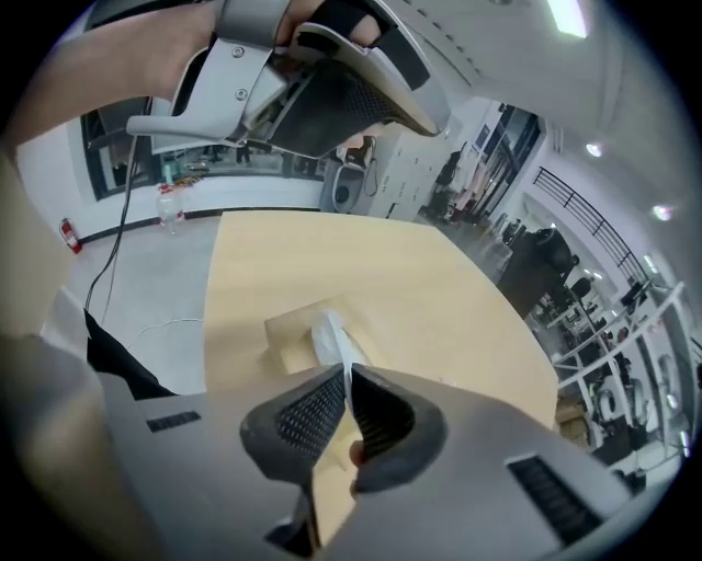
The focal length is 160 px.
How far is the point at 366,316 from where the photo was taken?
344 millimetres

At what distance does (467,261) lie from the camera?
0.720 metres

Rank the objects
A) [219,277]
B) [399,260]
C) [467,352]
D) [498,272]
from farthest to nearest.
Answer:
[498,272] → [399,260] → [467,352] → [219,277]

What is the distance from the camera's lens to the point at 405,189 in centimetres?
190.1

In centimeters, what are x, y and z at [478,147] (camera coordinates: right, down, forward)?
(238.7, -247.4, 210.4)

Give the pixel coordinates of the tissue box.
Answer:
(289, 330)

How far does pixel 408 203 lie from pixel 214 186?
8.237 ft

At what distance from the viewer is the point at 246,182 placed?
166.5 cm

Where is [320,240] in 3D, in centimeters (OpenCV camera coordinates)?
(-8.4, -11.7, 46.9)

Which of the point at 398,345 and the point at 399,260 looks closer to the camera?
the point at 398,345

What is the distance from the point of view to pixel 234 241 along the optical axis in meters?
0.371

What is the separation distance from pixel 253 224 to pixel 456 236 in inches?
135.69

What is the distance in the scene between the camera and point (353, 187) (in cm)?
171.0

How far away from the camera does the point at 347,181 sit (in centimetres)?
159.1

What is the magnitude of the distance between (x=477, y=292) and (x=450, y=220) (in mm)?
3057

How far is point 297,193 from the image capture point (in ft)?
6.550

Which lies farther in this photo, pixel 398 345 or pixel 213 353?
pixel 398 345

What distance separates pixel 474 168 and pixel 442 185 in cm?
63.2
